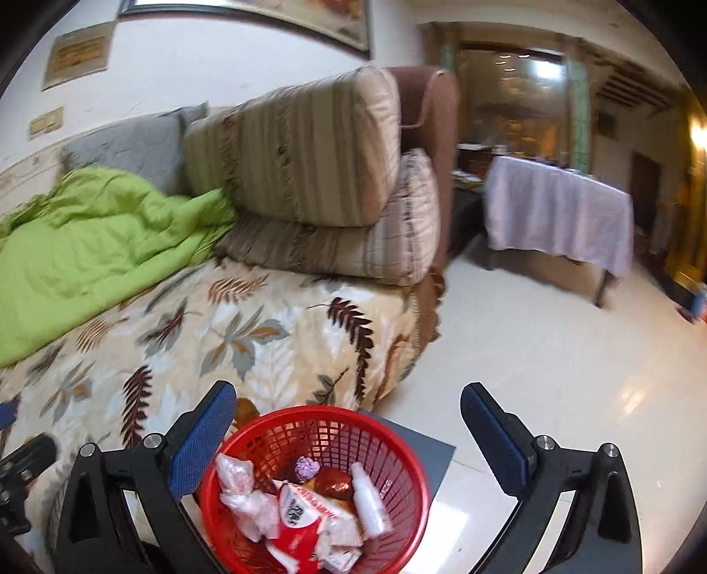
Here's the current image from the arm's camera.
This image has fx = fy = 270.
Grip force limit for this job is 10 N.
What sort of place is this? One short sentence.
It's a lived-in room in a home with a pale, shiny floor.

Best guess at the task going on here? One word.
Tidying

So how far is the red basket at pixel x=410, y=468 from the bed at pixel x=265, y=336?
28.4 centimeters

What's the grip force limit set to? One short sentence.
The grip force limit is 10 N.

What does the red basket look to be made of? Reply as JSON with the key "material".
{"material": "plastic"}

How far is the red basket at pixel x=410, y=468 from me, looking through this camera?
21.8 centimeters

